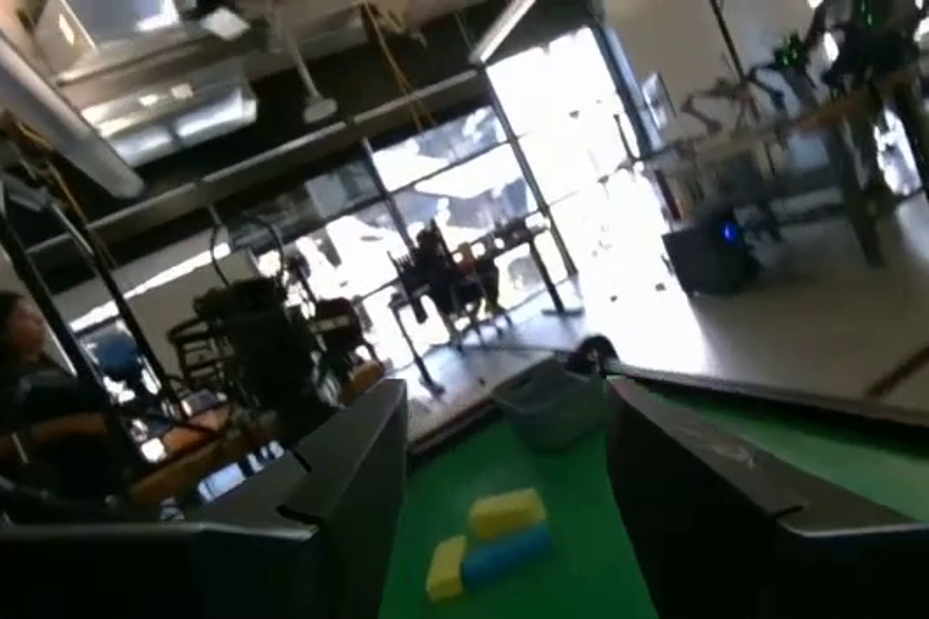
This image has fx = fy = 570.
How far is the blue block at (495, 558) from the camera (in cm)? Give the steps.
Physical size ~ 6.7 cm
Edge pixels: (462, 573), (549, 536)
Size in pixels = sqrt((549 - 462)**2 + (573 - 536)**2) = 95 px
Distance from the camera = focal length * physical size / size in pixels = 570 * 6.7 / 95 = 40.2 cm
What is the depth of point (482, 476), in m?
0.538
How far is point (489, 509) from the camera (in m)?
0.420
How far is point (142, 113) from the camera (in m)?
2.450
